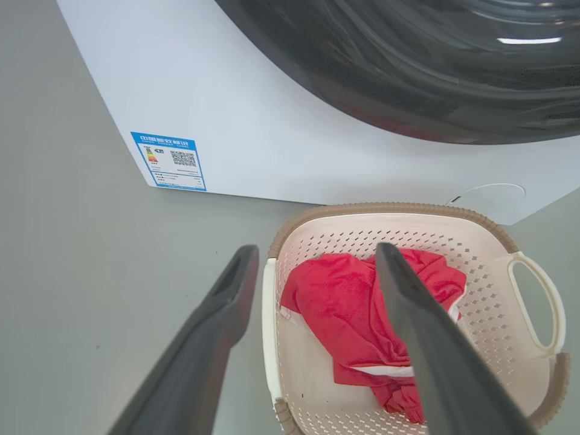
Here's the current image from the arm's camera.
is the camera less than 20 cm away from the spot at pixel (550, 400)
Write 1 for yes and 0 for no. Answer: 0
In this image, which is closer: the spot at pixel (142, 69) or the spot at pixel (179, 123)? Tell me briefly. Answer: Going with the spot at pixel (142, 69).
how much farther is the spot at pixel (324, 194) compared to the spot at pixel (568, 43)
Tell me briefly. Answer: Estimated 24.7 cm.
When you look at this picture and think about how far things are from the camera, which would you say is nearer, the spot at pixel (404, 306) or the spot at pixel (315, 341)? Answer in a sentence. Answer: It looks like the spot at pixel (404, 306) is nearer.
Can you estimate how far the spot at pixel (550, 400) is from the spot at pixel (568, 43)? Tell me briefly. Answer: Roughly 32.1 cm.
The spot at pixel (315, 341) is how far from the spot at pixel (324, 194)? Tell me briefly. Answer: Estimated: 19.9 cm.
